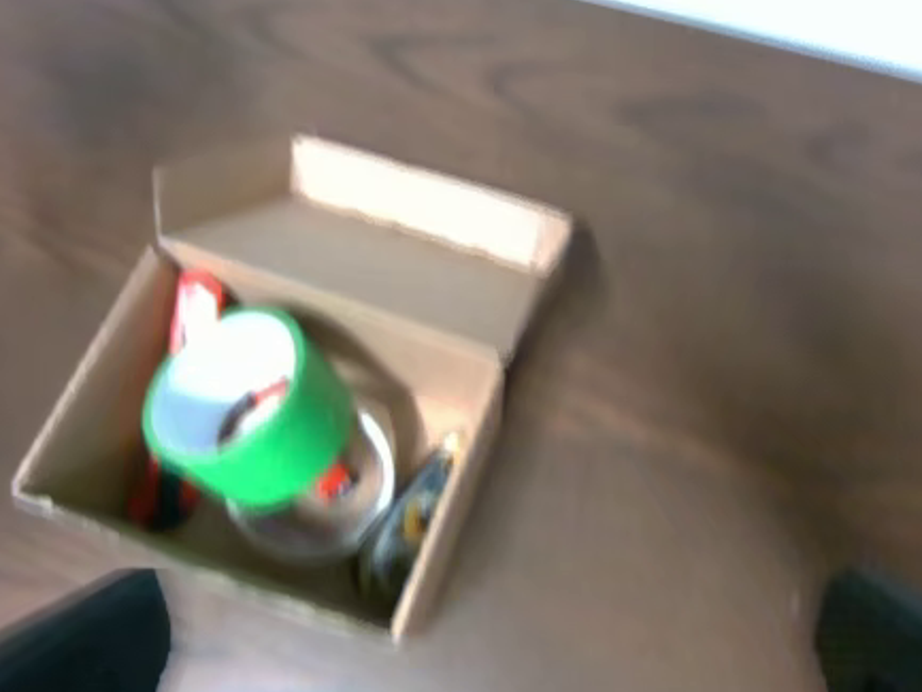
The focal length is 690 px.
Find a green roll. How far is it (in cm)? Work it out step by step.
Location: (260, 465)
Opposite edges: (188, 343), (306, 488)
Apparent size = √((306 - 188)² + (488 - 343)²) = 187 px
Physical size ≈ 9.3 cm
Distance from the camera = focal length × physical size / apparent size = 690 × 9.3 / 187 = 34.3 cm
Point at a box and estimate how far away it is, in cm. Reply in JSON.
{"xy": [405, 256], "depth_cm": 40.8}
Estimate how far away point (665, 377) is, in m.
0.433
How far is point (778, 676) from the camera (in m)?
0.372
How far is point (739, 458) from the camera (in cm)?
41.4
